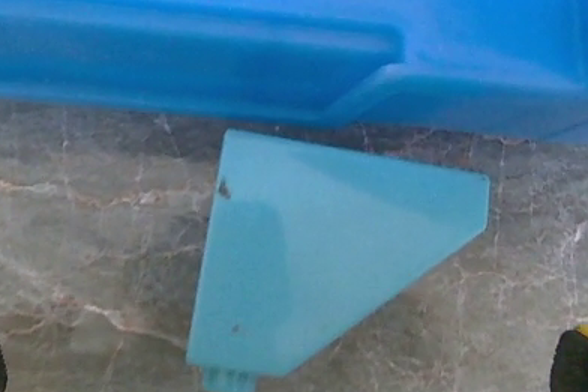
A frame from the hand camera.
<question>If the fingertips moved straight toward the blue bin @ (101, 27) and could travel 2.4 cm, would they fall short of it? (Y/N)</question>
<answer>Y.</answer>
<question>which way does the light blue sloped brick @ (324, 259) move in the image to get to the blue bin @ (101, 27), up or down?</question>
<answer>up</answer>
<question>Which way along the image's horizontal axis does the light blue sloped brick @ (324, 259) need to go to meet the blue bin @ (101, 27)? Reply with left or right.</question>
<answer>left</answer>
